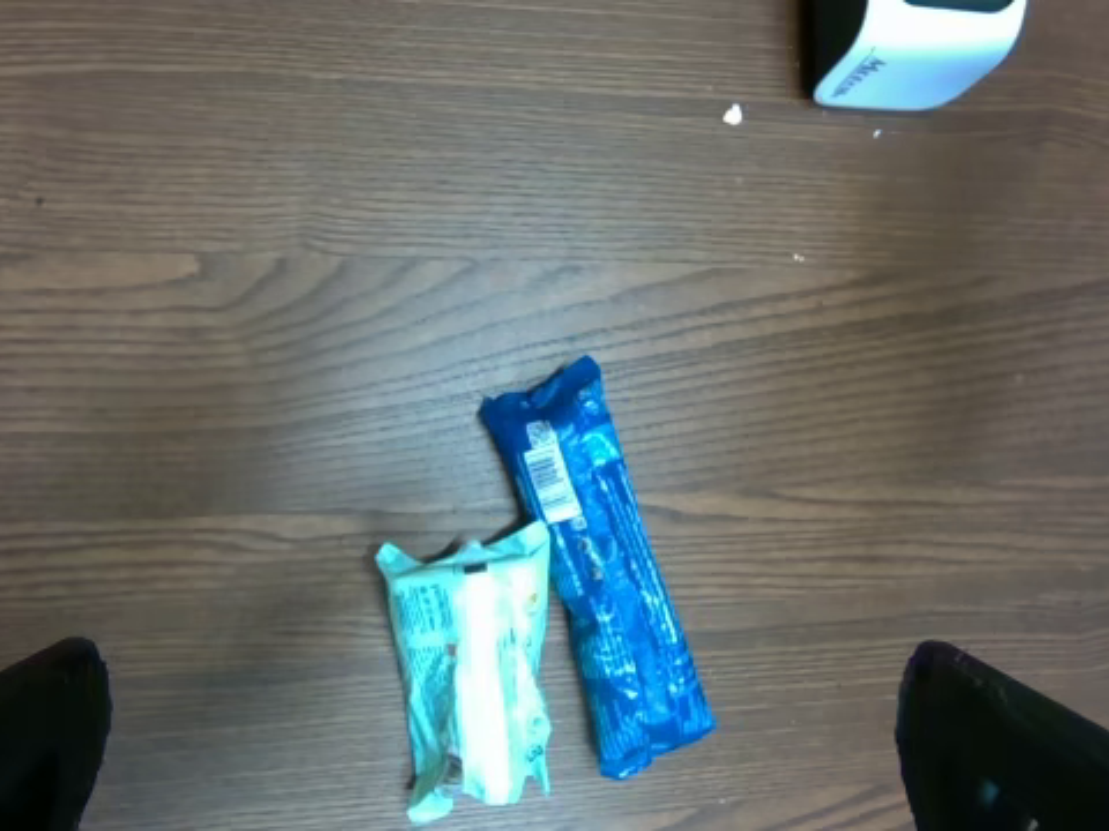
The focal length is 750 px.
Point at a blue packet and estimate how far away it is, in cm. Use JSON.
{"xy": [548, 423], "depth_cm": 35.2}
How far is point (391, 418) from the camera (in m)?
0.364
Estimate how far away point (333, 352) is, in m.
0.361
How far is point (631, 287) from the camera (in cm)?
39.1
